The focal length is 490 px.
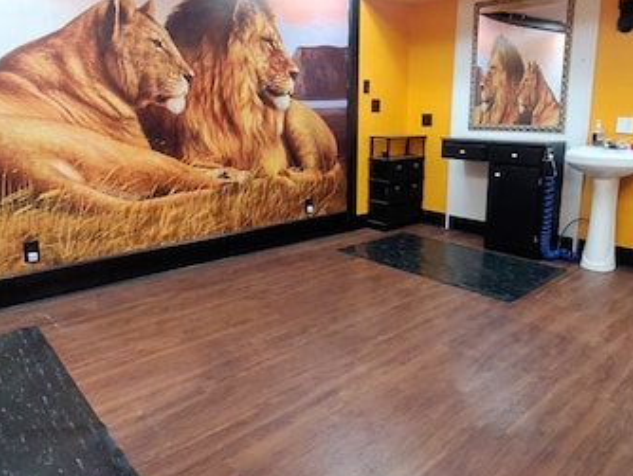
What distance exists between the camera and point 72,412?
2080 millimetres

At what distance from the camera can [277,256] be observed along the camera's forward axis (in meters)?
4.17

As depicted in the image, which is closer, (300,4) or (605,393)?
(605,393)

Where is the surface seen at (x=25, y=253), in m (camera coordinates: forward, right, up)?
(3.07, -1.81, -0.08)

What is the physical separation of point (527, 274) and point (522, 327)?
0.98 m

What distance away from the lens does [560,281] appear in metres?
3.59

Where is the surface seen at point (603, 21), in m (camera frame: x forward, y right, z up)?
(3.74, 2.25, 1.71)

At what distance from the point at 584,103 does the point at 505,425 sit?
304 centimetres

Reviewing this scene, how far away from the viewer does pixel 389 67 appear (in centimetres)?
497

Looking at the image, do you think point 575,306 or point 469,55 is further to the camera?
point 469,55

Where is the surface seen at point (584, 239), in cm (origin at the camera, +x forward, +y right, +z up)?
(416, 225, 1)

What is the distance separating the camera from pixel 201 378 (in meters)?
2.33

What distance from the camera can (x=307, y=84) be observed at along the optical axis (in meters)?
4.31

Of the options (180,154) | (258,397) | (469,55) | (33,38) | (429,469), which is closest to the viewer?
(429,469)

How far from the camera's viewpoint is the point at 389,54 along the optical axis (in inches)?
195

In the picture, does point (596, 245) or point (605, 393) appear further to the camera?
point (596, 245)

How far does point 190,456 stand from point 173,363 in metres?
0.69

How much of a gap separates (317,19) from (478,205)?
237 cm

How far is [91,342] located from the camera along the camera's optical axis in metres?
2.67

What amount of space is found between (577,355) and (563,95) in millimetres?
2461

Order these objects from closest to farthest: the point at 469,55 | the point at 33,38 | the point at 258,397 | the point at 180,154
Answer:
the point at 258,397, the point at 33,38, the point at 180,154, the point at 469,55

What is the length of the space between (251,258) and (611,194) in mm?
2843

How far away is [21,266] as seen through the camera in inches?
121
